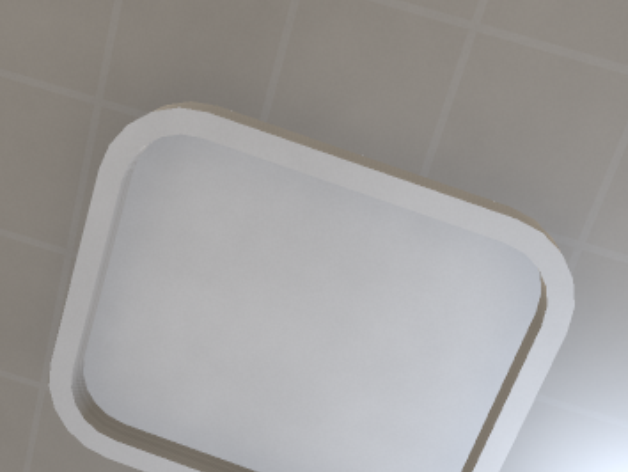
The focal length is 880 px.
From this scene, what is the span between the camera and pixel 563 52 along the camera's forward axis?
0.23 meters

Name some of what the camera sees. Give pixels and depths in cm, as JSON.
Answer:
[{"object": "tray", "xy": [304, 329], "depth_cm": 25.6}]

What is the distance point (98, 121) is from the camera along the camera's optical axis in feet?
0.82

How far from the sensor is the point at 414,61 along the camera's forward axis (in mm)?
238

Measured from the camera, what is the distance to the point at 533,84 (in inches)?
9.31

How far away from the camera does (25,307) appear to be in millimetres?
266

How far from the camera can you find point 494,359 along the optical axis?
25.4 cm

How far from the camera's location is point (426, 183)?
0.24 meters

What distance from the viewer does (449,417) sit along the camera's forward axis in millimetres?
259

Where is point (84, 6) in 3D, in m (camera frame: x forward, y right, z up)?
(0.241, -0.062, 0.062)

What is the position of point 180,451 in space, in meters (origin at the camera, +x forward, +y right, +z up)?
(0.266, -0.041, -0.066)
